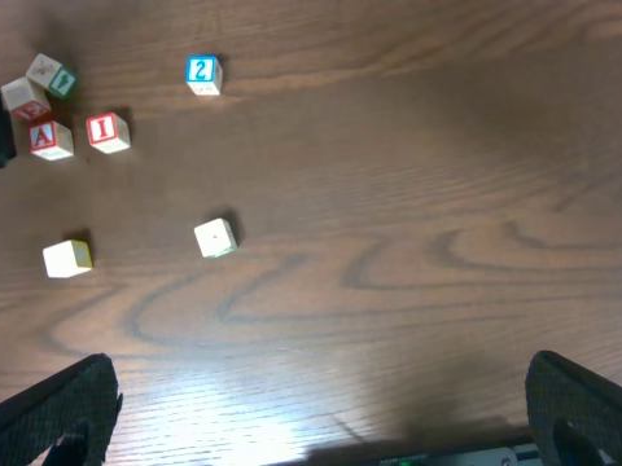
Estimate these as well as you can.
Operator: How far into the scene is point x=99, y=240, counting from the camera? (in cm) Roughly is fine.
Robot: 45 cm
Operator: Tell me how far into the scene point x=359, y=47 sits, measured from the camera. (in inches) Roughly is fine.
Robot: 18 in
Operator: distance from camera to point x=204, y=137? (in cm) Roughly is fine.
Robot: 46 cm
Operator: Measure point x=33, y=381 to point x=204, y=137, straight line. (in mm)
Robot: 314 mm
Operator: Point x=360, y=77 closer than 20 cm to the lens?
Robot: no
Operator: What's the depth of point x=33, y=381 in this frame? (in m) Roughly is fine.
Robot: 0.44 m
